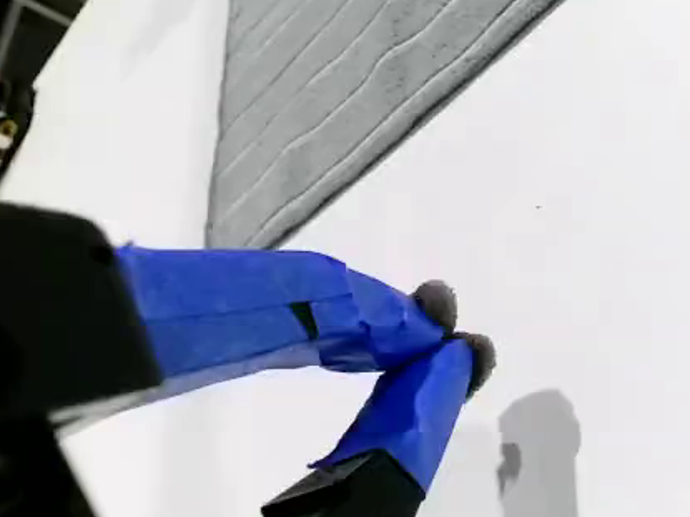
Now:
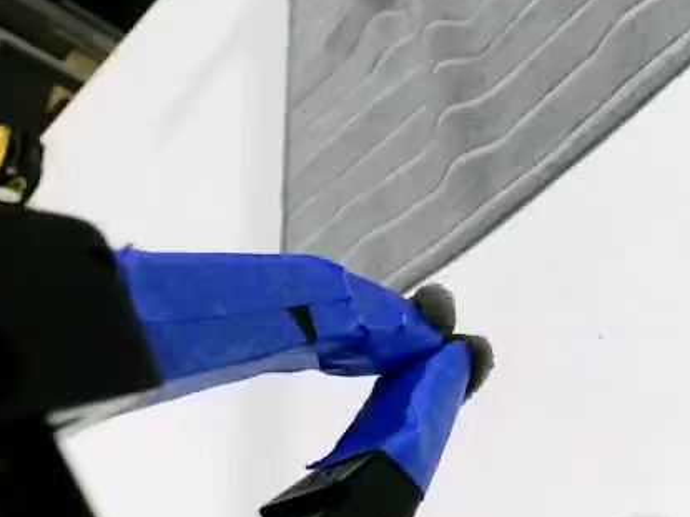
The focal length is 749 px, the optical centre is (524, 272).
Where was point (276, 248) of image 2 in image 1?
[208, 173]
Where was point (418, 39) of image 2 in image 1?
out of view
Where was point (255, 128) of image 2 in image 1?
[199, 49]
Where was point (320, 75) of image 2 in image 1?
out of view
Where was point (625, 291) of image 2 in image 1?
[549, 175]
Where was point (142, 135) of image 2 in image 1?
[105, 73]
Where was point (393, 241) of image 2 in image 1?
[314, 150]
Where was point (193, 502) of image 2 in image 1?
[112, 453]
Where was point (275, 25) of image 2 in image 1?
out of view
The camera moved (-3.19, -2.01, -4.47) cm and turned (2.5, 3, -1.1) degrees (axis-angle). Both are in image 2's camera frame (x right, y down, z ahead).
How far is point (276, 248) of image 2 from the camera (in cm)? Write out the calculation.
Same point in image 1: (208, 173)
Lens distortion: small
Corrected for the turn = (208, 173) rotated by (-2.5, -3, 1.1) degrees = (164, 198)
Parallax in x = 164 − 276 = -112 px
Pixels from centre = 164 − 524 = -360 px
Depth = (focal length × move right − pixels from centre × move ahead) / parallax = (749 × (-3.19) − (-360) × (-4.47)) / (-112) = (-2389.31 − 1609.2) / (-112) = -3998.51 / (-112) = 35.7 cm
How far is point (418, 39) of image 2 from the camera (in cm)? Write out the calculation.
Same point in image 1: out of view, so can't triangulate
Depth by eye ≈ 34.9 cm
